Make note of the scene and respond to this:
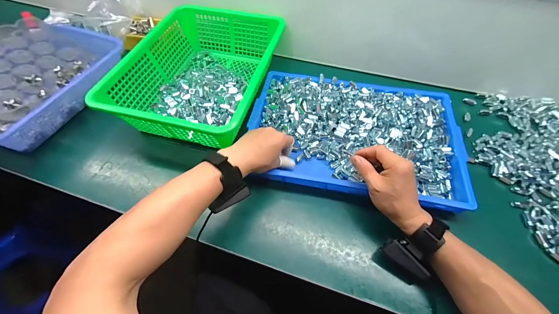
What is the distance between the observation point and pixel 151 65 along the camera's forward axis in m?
0.59

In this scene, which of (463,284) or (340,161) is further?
(340,161)

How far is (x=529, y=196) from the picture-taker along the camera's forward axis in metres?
0.48

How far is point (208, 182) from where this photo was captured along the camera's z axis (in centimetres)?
34.6

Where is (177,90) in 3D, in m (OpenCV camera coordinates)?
(-0.259, -0.170, 0.635)

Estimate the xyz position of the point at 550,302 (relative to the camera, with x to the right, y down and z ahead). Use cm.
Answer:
(42.4, 22.8, 39.1)

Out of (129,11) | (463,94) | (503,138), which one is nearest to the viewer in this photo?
(503,138)

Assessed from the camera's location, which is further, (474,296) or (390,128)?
(390,128)

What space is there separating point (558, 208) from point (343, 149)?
400 mm

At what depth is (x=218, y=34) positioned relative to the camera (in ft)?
2.28

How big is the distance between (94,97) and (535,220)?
841mm

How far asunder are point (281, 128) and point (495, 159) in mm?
453

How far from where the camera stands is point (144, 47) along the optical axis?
22.57 inches

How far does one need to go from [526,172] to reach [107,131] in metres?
0.93

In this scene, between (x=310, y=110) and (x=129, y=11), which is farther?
(x=129, y=11)

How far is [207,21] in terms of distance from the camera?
0.68 metres

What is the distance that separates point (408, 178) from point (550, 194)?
345mm

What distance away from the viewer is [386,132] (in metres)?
0.52

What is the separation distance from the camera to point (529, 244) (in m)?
0.43

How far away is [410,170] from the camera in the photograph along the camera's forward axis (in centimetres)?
37.1

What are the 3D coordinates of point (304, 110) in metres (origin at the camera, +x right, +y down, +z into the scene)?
(0.055, -0.105, 0.559)

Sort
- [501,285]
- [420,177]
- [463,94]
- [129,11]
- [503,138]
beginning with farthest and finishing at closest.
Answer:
[129,11], [463,94], [503,138], [420,177], [501,285]

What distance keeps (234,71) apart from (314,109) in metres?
0.27
